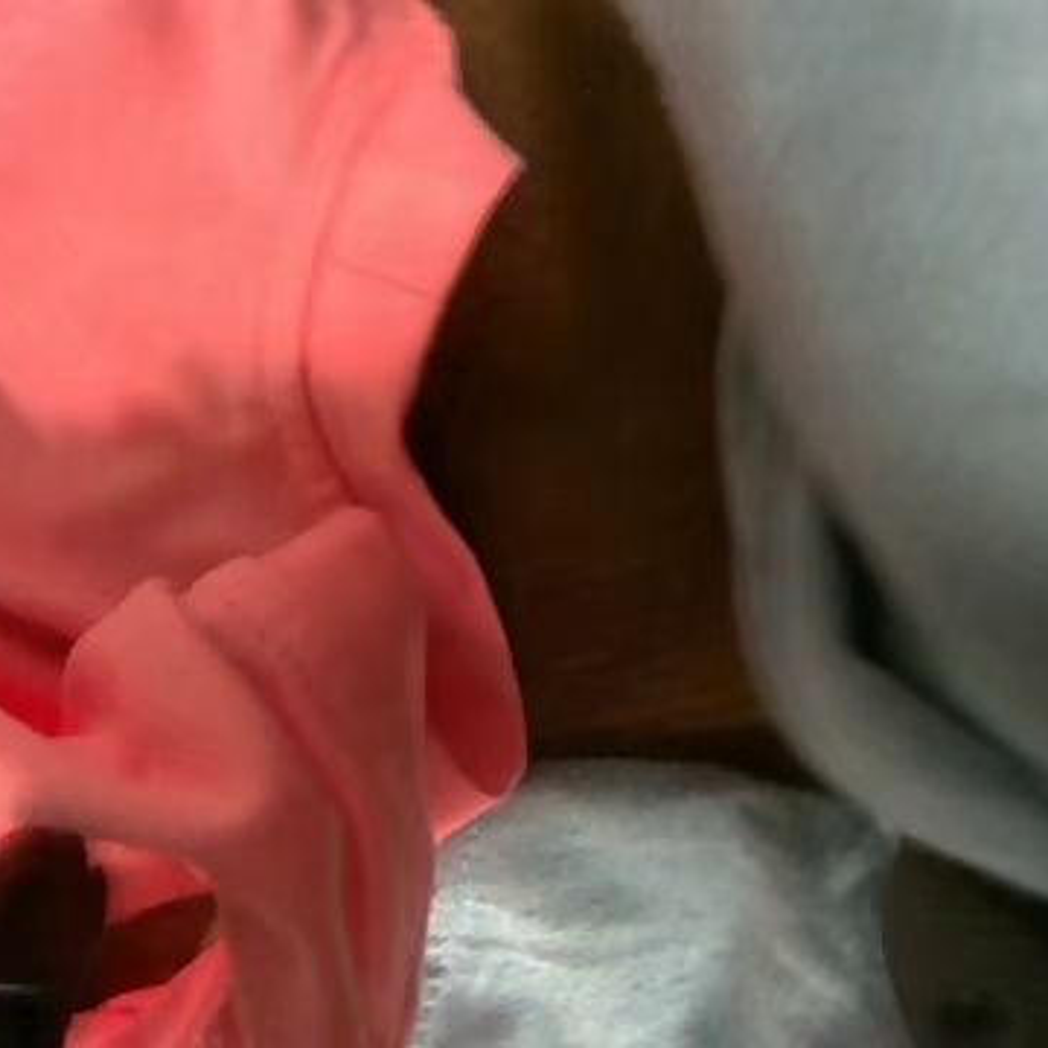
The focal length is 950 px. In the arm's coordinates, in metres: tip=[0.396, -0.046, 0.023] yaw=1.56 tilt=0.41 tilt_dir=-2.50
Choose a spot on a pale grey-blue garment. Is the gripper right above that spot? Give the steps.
Pale grey-blue garment: pixel (656, 918)
Going straight down, the gripper lands at: (548, 766)
Error right in the picture ≈ 0.014 m
Error up in the picture ≈ -0.020 m
Picture right, in the arm's axes = (cos(yaw), sin(yaw)) = (cos(1.56), sin(1.56)) = (0.011, 1.000)
Picture up, in the arm's axes = (-sin(yaw), cos(yaw)) = (-1.000, 0.011)
Move = error right × picture right + error up × picture up = 0.014 × (0.011, 1.000) + (-0.020) × (-1.000, 0.011) = (0.020, 0.014) m
Target = tip + move = (0.396, -0.046) + (0.020, 0.014) = (0.416, -0.032) m
Length of the move = √(0.020² + 0.014²) = 0.024 m
Lined up (within 0.02 m)? 0.024 ≥ 0.02, so no
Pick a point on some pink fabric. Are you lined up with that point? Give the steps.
Pink fabric: pixel (21, 566)
Going straight down, the gripper lands at: (548, 766)
Error right in the picture ≈ -0.069 m
Error up in the picture ≈ 0.025 m
Picture right, in the arm's axes = (cos(yaw), sin(yaw)) = (cos(1.56), sin(1.56)) = (0.011, 1.000)
Picture up, in the arm's axes = (-sin(yaw), cos(yaw)) = (-1.000, 0.011)
Move = error right × picture right + error up × picture up = -0.069 × (0.011, 1.000) + 0.025 × (-1.000, 0.011) = (-0.026, -0.069) m
Target = tip + move = (0.396, -0.046) + (-0.026, -0.069) = (0.370, -0.115) m
Length of the move = √((-0.026)² + (-0.069)²) = 0.074 m
Lined up (within 0.02 m)? 0.074 ≥ 0.02, so no
